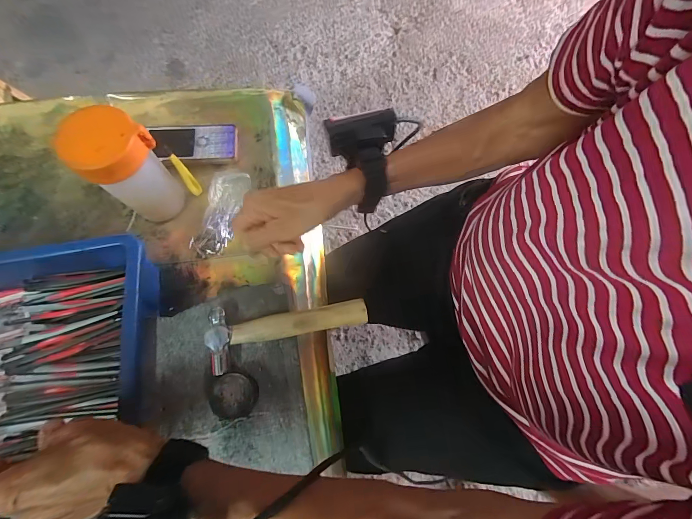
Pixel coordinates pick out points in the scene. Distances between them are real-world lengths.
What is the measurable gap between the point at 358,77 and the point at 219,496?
4.163ft

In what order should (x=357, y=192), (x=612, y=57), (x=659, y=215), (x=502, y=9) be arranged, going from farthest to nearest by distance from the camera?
(x=502, y=9) → (x=357, y=192) → (x=612, y=57) → (x=659, y=215)

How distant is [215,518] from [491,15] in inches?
65.67

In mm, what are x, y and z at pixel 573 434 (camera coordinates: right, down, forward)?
(145, 112, 209)

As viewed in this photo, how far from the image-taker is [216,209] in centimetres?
41.6

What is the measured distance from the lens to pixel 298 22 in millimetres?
1256

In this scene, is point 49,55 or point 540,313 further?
point 49,55

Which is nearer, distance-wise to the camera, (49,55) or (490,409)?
(490,409)

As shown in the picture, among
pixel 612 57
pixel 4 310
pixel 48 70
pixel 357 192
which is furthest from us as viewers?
pixel 48 70

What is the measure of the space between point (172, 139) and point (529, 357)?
18.70 inches

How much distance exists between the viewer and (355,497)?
0.20 metres

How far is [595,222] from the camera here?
198 millimetres

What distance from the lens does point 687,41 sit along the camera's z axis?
6.24 inches

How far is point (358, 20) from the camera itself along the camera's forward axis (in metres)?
1.28

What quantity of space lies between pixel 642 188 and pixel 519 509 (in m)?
0.18

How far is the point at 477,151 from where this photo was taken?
1.029ft

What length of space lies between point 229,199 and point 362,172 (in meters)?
0.20

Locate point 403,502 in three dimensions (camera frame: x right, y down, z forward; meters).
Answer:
(0.034, 0.143, 0.193)

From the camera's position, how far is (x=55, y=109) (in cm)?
43.9

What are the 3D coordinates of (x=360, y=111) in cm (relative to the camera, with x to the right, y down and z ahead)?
(4.9, -51.6, 114.2)

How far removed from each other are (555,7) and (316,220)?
5.294ft

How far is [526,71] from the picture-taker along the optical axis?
1.19m

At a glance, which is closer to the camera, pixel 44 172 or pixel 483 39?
pixel 44 172
